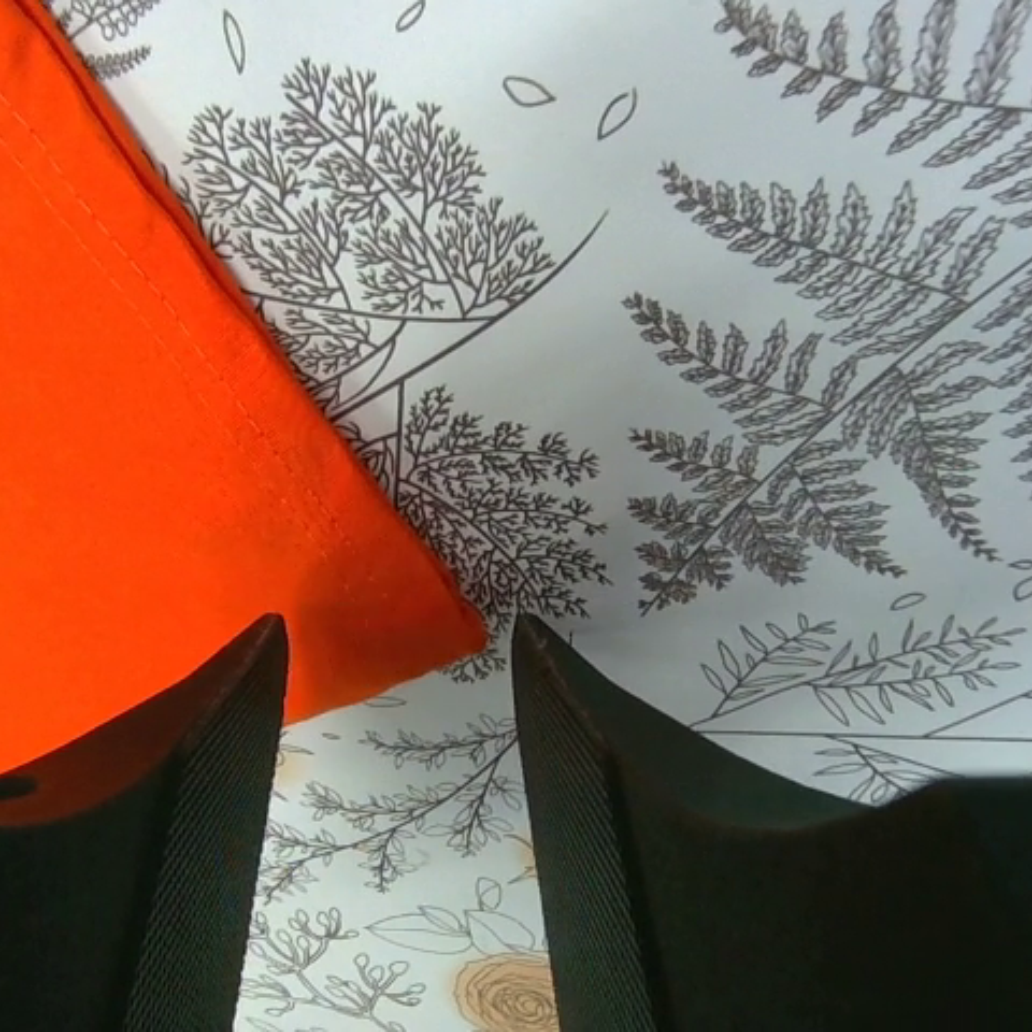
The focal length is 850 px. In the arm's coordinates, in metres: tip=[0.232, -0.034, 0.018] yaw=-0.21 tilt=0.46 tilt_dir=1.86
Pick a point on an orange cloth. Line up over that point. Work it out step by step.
Orange cloth: at (24, 461)
Where the gripper would land: (407, 609)
Error right in the image ≈ -0.073 m
Error up in the image ≈ 0.023 m
Image right, in the arm's axes = (cos(yaw), sin(yaw)) = (cos(-0.21), sin(-0.21)) = (0.978, -0.208)
Image up, in the arm's axes = (-sin(yaw), cos(yaw)) = (0.208, 0.978)
Move = error right × image right + error up × image up = -0.073 × (0.978, -0.208) + 0.023 × (0.208, 0.978) = (-0.067, 0.038) m
Target = tip + move = (0.232, -0.034) + (-0.067, 0.038) = (0.165, 0.004) m
Length of the move = √((-0.067)² + 0.038²) = 0.077 m
Lined up before the move (within 0.02 m)? 0.077 ≥ 0.02, so no
